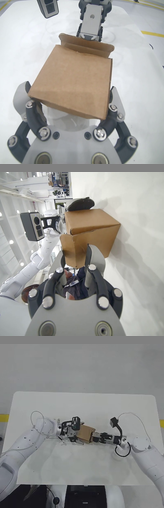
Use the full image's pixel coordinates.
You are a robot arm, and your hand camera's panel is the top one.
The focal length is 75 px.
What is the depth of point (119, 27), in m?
0.28
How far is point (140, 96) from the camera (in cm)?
16.3
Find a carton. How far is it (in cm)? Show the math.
Pixel: (74, 81)
Endpoints: (42, 67), (110, 84)
Apparent size = sqrt((110 - 42)**2 + (84 - 67)**2) = 70 px
Real size ~ 8.1 cm
Depth = focal length * real size / apparent size = 75 * 8.1 / 70 = 8.7 cm
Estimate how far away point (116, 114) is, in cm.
7.6
